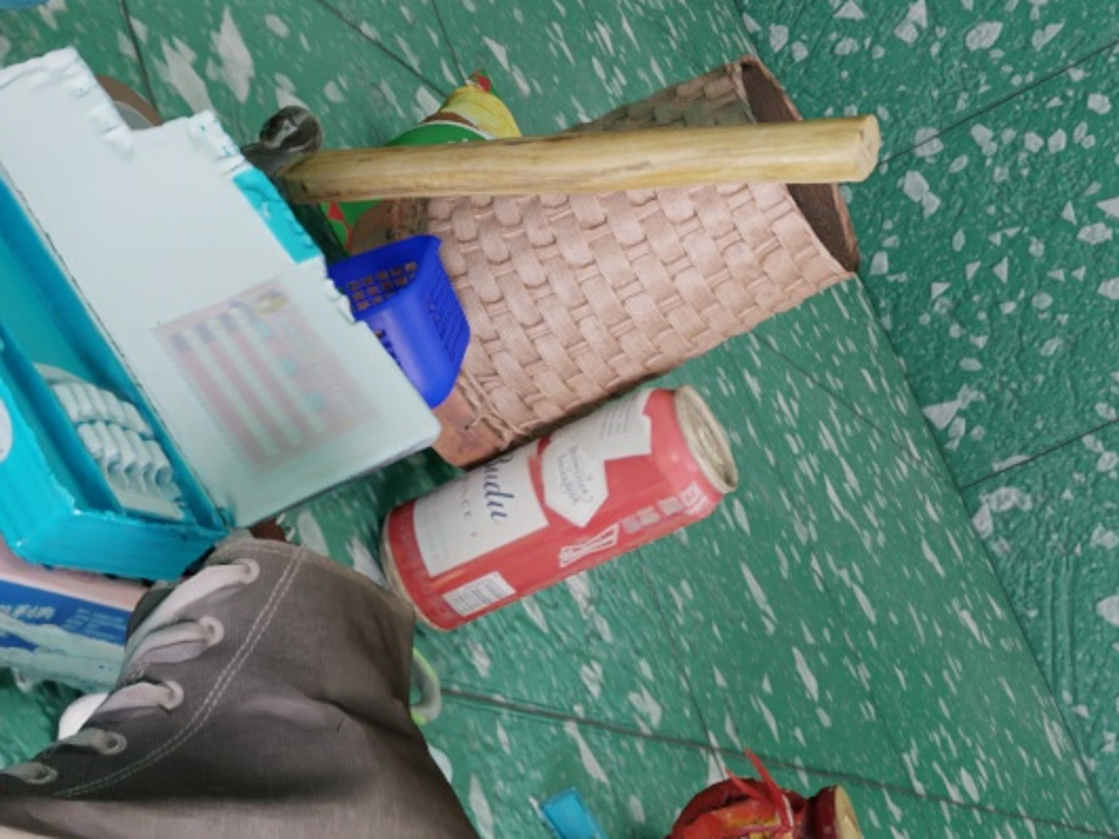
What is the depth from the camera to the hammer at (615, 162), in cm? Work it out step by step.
Opposite edges: (281, 174), (877, 150)
Actual size across the view ≈ 27.1 cm
Apparent size = sqrt((877 - 281)^2 + (174 - 150)^2) = 596 px
Focal length ≈ 1930 px
Depth = focal length * actual size / apparent size = 1930 * 27.1 / 596 = 87.8 cm
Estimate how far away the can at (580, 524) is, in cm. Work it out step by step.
Opposite edges: (388, 576), (721, 428)
Actual size across the view ≈ 17.5 cm
Apparent size = sqrt((721 - 388)^2 + (576 - 428)^2) = 364 px
Depth = focal length * actual size / apparent size = 1930 * 17.5 / 364 = 92.8 cm
